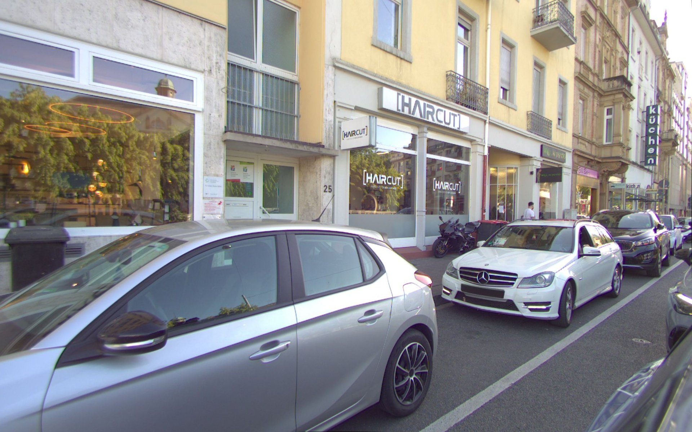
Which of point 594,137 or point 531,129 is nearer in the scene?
point 531,129

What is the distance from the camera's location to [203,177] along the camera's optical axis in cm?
607

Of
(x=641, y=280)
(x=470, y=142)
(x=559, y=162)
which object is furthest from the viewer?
(x=559, y=162)

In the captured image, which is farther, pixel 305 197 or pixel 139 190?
pixel 139 190

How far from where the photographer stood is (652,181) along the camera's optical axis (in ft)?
105

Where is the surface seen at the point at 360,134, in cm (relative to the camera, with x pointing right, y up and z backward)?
(40, 157, -751)

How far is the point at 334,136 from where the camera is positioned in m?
7.99

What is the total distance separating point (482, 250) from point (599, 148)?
20423 mm

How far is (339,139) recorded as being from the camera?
7.99 meters

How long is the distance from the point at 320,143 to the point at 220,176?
2.11 m

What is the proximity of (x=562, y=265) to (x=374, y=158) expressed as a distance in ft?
38.3

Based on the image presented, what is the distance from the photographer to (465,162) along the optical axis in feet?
38.9

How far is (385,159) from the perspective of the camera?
16.0 meters

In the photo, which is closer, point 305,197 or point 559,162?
point 305,197

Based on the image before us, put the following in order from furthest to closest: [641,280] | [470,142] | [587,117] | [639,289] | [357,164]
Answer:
[587,117] > [357,164] > [470,142] > [641,280] > [639,289]

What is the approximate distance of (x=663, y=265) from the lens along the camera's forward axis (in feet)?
28.8

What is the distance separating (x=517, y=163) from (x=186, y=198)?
1367 cm

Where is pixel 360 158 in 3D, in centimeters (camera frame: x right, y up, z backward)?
(82, 225, -1554)

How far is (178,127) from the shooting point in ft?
23.8

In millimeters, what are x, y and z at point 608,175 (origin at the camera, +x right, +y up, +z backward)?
(16657, 2212, -22278)

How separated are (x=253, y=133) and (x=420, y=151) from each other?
17.6 ft

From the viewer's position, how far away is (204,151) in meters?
6.00

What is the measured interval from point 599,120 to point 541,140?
8786 millimetres
